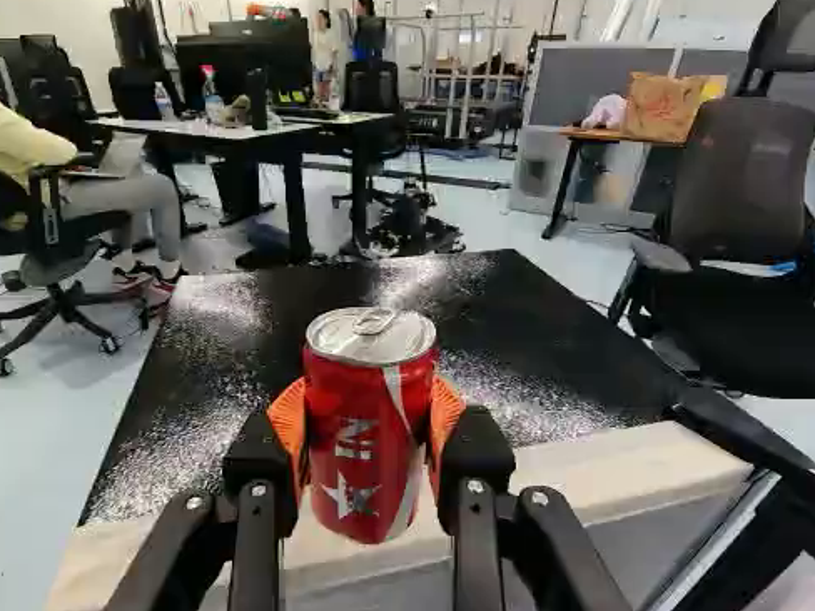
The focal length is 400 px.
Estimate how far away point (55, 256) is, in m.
1.479
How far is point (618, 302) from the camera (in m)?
1.304
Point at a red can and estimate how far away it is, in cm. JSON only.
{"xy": [369, 468], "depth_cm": 16.5}
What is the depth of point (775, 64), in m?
1.042
